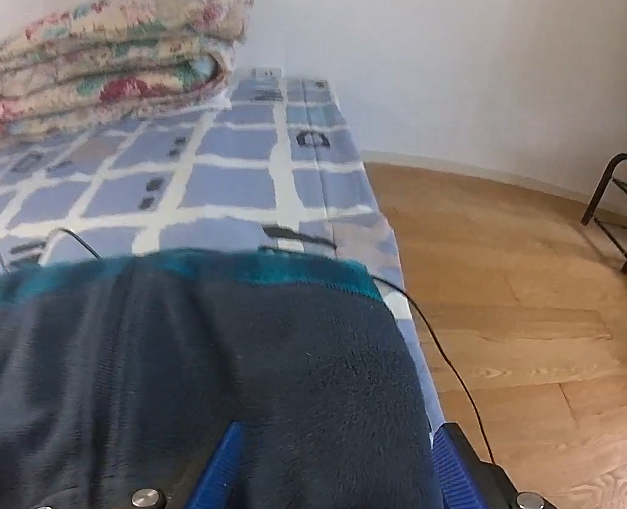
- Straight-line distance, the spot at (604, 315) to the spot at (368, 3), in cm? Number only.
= 120.4
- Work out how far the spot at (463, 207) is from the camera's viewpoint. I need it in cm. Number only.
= 114.8
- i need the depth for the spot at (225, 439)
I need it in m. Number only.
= 0.099
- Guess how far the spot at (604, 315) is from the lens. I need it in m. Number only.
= 0.820
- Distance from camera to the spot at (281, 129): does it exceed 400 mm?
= yes
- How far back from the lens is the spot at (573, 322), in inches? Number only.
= 30.7
